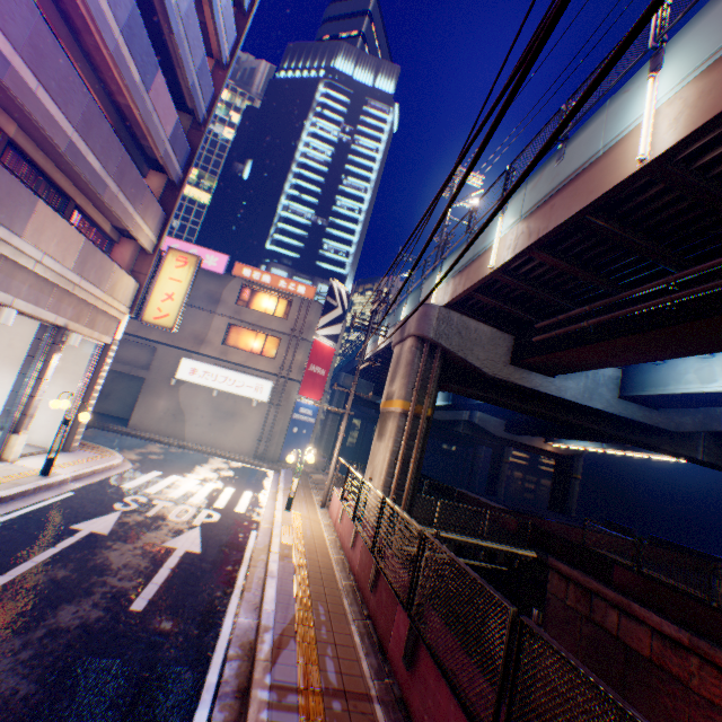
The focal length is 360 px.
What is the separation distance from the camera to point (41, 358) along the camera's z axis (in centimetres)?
1106

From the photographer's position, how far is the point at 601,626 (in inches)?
527

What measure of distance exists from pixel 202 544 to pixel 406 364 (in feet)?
31.5

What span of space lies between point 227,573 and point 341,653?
333 centimetres

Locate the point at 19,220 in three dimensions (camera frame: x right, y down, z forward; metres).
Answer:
(-7.92, -3.26, 8.38)

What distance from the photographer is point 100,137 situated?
33.3 ft

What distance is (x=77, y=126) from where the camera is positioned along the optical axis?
364 inches

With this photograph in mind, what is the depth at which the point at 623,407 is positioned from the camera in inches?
634

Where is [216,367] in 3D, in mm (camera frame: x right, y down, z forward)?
(-9757, 418, 24297)

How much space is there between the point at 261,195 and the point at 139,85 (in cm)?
4872

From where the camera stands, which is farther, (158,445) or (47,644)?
(158,445)

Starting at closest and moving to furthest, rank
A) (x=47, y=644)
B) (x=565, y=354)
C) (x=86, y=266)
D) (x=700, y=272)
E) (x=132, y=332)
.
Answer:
(x=47, y=644), (x=700, y=272), (x=86, y=266), (x=565, y=354), (x=132, y=332)

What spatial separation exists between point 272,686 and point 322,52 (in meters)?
80.5

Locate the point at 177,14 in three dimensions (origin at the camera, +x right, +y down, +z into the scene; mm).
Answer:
(-6070, -11486, 11953)

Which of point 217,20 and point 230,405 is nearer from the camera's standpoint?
point 217,20

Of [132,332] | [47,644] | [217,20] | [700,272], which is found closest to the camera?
[47,644]

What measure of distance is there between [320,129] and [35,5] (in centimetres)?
6063

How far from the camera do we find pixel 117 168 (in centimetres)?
1124

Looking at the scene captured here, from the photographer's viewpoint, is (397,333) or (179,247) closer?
(397,333)

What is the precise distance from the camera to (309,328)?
1029 inches

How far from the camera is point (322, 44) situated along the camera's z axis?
202 ft

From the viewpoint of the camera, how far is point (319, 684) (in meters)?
4.96

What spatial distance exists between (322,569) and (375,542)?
2325mm
